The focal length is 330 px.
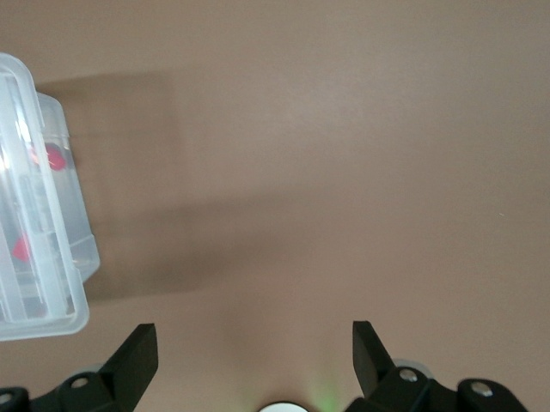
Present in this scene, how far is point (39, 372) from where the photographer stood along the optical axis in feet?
2.28

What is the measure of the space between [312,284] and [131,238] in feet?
1.18

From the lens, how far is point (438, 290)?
640mm

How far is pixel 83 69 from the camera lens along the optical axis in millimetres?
574

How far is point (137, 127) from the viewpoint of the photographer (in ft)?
1.96

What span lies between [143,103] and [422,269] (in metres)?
0.60

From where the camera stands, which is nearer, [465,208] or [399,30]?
[399,30]

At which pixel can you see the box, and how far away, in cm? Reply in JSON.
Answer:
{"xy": [51, 293], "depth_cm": 47.3}

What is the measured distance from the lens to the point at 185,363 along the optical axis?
68.6 cm

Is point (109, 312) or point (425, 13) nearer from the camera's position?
point (425, 13)

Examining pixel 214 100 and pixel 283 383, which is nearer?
pixel 214 100

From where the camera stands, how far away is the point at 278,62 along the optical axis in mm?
566

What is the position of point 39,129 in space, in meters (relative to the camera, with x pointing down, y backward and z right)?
(-0.107, -0.448, -0.324)

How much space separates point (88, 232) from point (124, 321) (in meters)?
0.20

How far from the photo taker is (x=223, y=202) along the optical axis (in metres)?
0.62

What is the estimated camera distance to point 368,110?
0.58 metres

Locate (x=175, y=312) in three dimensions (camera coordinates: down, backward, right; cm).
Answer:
(21.0, -66.3, -20.3)

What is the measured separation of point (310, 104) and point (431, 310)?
45.9 centimetres
